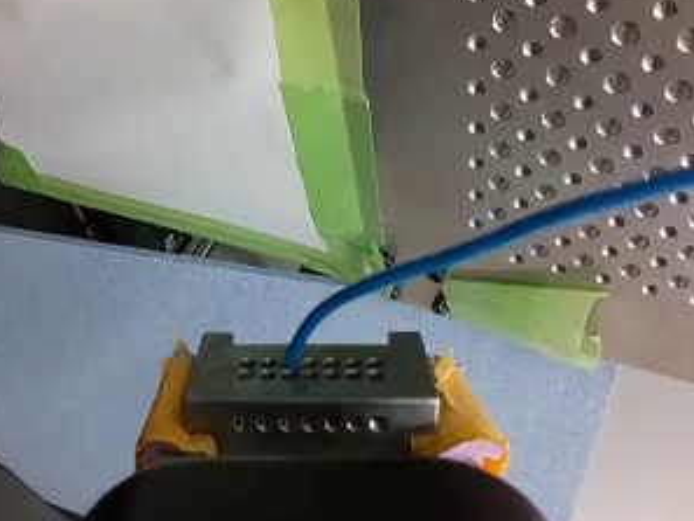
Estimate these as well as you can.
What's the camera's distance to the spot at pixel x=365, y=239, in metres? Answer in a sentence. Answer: The camera is separated from the spot at pixel x=365, y=239 by 0.404 metres.
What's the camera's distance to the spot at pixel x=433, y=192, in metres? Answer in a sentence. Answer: The camera is separated from the spot at pixel x=433, y=192 by 0.349 metres.
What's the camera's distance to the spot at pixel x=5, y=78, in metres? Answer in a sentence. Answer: The camera is separated from the spot at pixel x=5, y=78 by 0.435 metres.
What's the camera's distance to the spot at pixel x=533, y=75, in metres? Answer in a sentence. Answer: The camera is separated from the spot at pixel x=533, y=75 by 0.275 metres.
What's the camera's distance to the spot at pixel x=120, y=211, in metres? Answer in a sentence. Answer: The camera is separated from the spot at pixel x=120, y=211 by 0.506 metres.
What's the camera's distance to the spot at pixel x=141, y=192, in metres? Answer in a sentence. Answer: The camera is separated from the spot at pixel x=141, y=192 by 0.471 metres.
